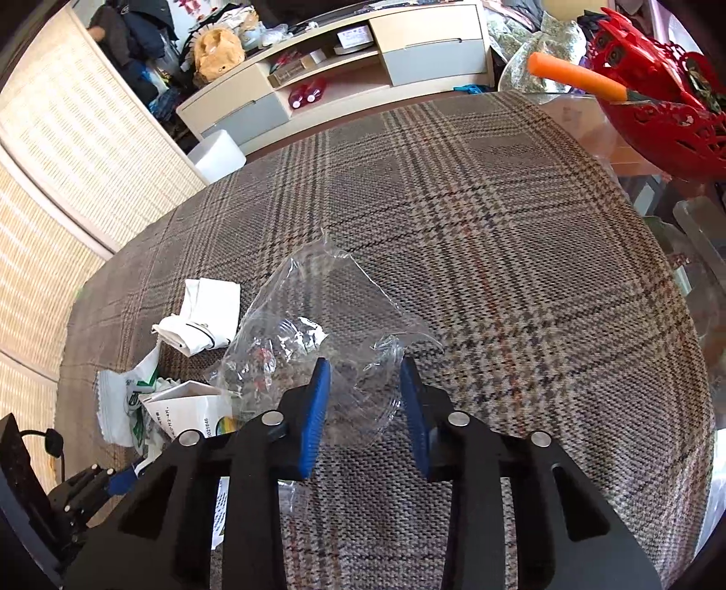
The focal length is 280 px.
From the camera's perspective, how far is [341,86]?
43.38 inches

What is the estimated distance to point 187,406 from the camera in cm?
12.5

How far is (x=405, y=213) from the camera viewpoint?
0.590ft

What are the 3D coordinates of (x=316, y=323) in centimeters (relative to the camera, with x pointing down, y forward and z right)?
(1.4, 16.2, -2.7)

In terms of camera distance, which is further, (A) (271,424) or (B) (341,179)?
(B) (341,179)

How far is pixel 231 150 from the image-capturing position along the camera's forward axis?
1.017 m

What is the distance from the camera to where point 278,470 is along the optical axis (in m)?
0.062

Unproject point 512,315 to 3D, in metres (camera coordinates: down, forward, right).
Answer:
(0.008, 0.127, 0.076)

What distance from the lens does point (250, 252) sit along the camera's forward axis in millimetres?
216

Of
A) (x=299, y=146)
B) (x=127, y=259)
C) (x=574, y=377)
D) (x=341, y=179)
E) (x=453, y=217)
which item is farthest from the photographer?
(x=127, y=259)

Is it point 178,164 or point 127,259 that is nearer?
point 127,259

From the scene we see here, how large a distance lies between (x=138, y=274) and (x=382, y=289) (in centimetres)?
35.1

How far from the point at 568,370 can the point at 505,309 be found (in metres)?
0.047

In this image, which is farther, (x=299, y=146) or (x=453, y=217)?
(x=299, y=146)

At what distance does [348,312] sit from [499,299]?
0.084 m

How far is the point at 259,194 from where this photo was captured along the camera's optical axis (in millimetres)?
256

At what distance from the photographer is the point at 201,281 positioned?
6.80 inches

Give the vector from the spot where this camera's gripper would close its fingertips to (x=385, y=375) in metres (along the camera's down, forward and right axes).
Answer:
(0.002, 0.006, 0.011)

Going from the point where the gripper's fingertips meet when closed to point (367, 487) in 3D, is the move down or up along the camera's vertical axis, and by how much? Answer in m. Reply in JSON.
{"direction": "down", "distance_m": 0.054}

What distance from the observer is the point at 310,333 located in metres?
0.158

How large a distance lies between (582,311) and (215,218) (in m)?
0.330

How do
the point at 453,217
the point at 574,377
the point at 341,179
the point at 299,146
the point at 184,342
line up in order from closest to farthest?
1. the point at 574,377
2. the point at 184,342
3. the point at 453,217
4. the point at 341,179
5. the point at 299,146

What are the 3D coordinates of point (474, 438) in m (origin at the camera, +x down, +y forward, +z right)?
(0.039, 0.066, 0.031)

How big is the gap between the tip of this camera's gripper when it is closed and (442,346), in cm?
4.1

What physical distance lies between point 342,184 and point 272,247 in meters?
0.076

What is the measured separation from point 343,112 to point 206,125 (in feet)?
2.242

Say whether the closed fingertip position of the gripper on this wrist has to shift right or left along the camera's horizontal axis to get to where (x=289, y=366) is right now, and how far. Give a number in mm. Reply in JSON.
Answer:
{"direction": "left", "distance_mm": 41}
